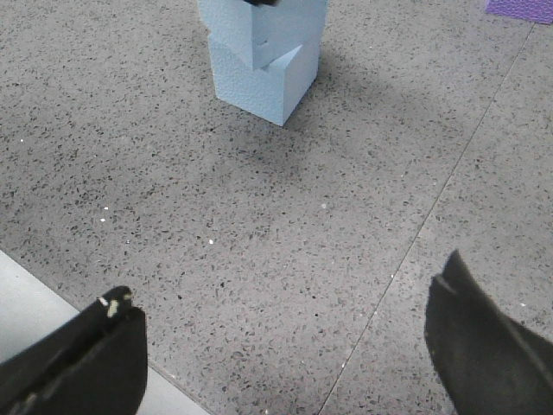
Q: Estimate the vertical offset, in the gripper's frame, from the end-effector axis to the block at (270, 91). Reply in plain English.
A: The up/down move of the end effector in its own frame that lines it up with the block at (270, 91) is 1.5 inches up.
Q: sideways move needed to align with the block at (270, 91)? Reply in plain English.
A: Centering the tool tip on the block at (270, 91) calls for a sideways translation of 0.2 inches to the left.
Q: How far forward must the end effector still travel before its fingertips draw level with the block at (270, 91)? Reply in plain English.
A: Measured along the approach axis, the fingertips are short of the block at (270, 91) by 7.9 inches.
